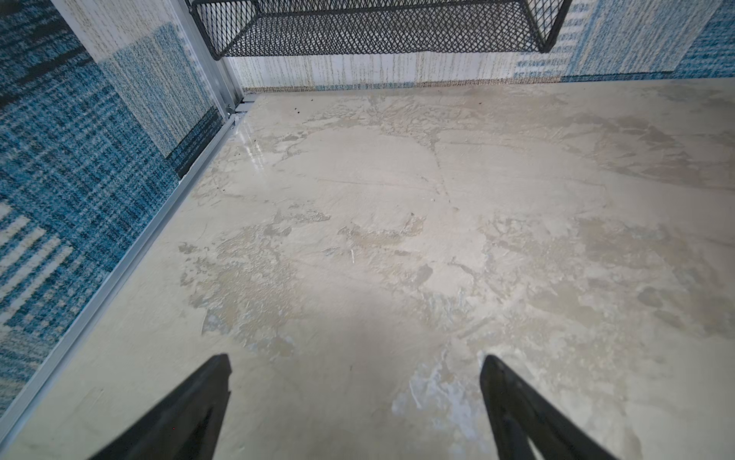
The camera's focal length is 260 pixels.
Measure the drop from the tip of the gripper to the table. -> 69 millimeters
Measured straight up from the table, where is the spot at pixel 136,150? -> 17 millimeters
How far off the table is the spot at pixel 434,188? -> 0 millimeters
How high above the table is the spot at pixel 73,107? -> 79 millimeters
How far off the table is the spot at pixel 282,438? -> 0 millimeters
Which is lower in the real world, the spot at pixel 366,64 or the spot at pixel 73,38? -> The spot at pixel 366,64
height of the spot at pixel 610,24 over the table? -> 43 millimeters
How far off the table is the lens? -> 174 millimeters
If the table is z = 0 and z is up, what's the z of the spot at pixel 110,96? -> 70 millimeters
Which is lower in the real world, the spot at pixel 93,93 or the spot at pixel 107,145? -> The spot at pixel 107,145
